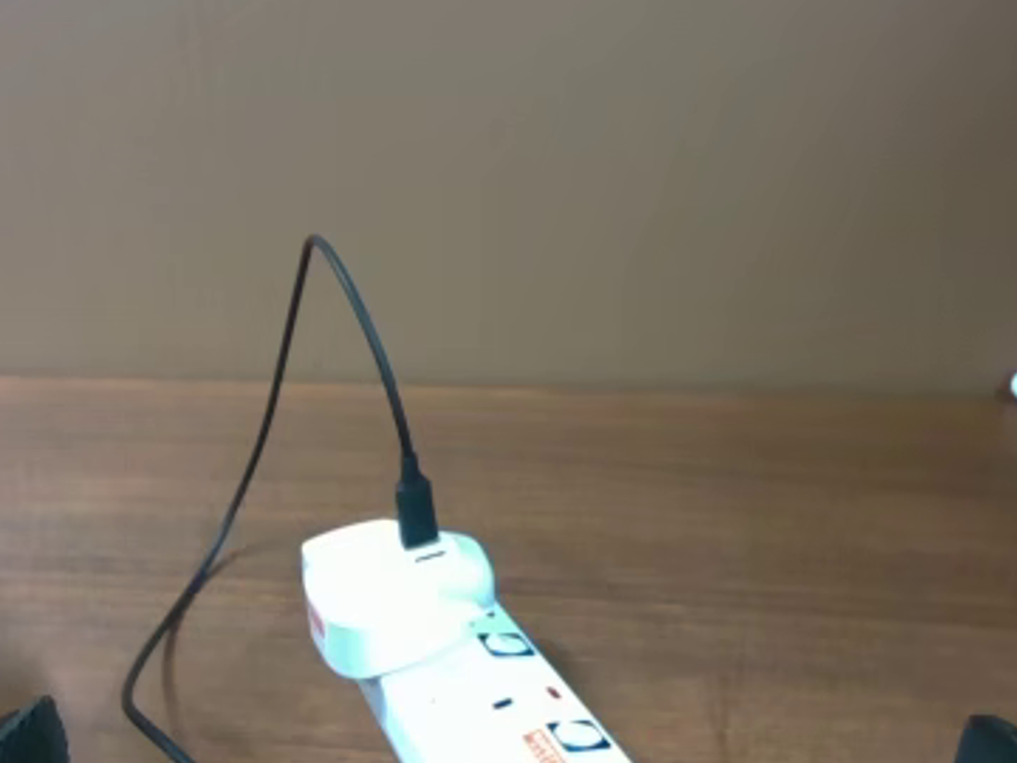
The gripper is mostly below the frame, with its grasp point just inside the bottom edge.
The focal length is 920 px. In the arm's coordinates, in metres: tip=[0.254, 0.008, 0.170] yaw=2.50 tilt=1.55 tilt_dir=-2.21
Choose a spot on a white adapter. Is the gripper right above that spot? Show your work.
White adapter: at (391, 589)
Spot straight below the gripper: below the image
Gap right in the image ≈ -0.044 m
Gap up in the image ≈ 0.204 m
Image right, in the arm's axes = (cos(yaw), sin(yaw)) = (cos(2.50), sin(2.50)) = (-0.801, 0.598)
Image up, in the arm's axes = (-sin(yaw), cos(yaw)) = (-0.598, -0.801)
Move = gap right × image right + gap up × image up = -0.044 × (-0.801, 0.598) + 0.204 × (-0.598, -0.801) = (-0.087, -0.190) m
Goal = tip + move = (0.254, 0.008) + (-0.087, -0.190) = (0.167, -0.182) m
Distance to move = √((-0.087)² + (-0.190)²) = 0.209 m
Lined up (within 0.02 m)? 0.209 ≥ 0.02, so no
